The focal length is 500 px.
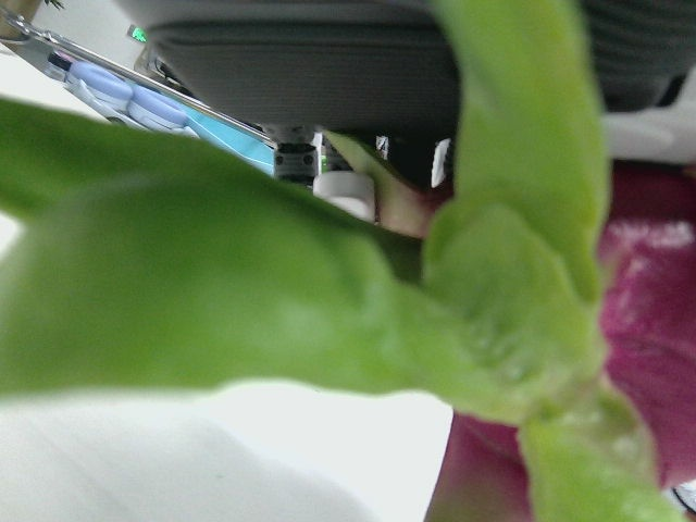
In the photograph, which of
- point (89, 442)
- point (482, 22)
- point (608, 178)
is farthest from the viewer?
point (89, 442)

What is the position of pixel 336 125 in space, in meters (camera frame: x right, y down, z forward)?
(-0.003, -0.026, 0.097)

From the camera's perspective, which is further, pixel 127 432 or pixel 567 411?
pixel 127 432

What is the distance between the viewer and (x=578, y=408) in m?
0.097

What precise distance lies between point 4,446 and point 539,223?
201mm

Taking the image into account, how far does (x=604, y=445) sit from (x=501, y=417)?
0.024 metres

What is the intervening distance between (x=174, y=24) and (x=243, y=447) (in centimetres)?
22.2

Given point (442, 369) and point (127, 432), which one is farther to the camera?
point (127, 432)

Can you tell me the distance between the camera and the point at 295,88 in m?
0.087

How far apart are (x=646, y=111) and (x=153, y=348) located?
82 mm

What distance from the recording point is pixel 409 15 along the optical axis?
0.233ft

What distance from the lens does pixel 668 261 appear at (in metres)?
0.094

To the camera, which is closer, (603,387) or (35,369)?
(35,369)

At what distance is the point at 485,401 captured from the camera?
0.090m

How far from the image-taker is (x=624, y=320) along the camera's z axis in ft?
0.326

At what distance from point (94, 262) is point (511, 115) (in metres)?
0.065

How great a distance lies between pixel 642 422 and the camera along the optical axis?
102mm

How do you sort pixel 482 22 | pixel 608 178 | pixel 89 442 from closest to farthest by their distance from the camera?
1. pixel 482 22
2. pixel 608 178
3. pixel 89 442

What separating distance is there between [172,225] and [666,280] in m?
0.088

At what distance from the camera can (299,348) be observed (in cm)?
7.4

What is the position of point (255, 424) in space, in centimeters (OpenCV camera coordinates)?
(-5.1, 9.0, 27.2)

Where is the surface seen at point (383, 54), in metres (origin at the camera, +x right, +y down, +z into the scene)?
(0.005, -0.032, 0.078)

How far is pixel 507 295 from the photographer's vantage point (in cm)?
8.5
